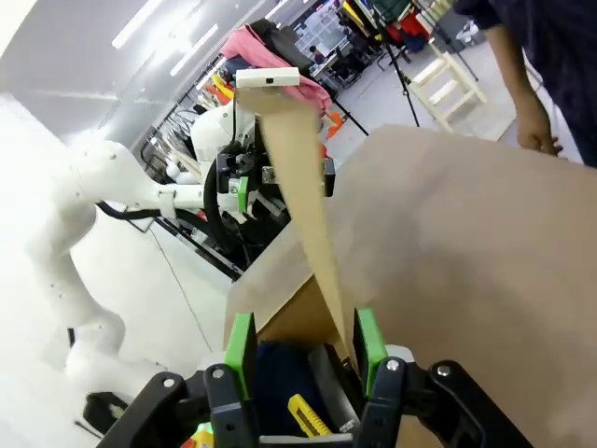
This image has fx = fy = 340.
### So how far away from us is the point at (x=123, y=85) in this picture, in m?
3.424

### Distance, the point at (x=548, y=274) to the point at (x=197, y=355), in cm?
196.1

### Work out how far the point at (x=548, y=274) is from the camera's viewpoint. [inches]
9.0

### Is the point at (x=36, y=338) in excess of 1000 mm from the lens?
yes

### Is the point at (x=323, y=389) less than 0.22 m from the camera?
no

